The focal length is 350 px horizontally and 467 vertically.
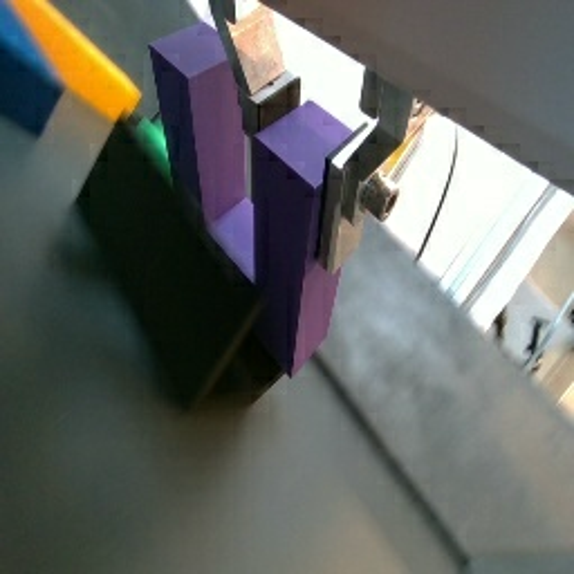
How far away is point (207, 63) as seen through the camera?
5.87 inches

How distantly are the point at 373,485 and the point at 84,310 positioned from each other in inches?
8.40

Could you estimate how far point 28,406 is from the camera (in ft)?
0.31

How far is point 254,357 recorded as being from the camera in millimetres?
200

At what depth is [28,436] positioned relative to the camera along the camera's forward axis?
0.09 m

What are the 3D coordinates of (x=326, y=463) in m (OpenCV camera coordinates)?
(0.029, 0.082, 0.221)

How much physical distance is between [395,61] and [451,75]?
0.01 m

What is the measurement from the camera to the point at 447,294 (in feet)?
1.45

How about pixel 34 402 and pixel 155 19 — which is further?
pixel 155 19

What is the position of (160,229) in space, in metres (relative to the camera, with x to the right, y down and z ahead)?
(-0.056, -0.021, 0.165)

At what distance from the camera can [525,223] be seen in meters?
0.49

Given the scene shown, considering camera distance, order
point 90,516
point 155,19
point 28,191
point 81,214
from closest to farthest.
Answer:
point 90,516 < point 28,191 < point 81,214 < point 155,19

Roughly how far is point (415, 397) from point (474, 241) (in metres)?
0.25

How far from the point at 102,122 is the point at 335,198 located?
33.5 centimetres

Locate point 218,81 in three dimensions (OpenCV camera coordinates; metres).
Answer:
(-0.027, -0.069, 0.154)

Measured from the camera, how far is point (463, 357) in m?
0.40

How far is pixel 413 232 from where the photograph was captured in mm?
556

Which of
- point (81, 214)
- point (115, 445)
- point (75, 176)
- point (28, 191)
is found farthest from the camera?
point (75, 176)

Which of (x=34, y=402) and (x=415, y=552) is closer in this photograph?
(x=34, y=402)

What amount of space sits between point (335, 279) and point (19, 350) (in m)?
0.12

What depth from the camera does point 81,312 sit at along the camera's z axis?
5.45 inches

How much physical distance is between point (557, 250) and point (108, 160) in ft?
11.45

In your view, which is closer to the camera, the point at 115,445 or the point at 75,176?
the point at 115,445
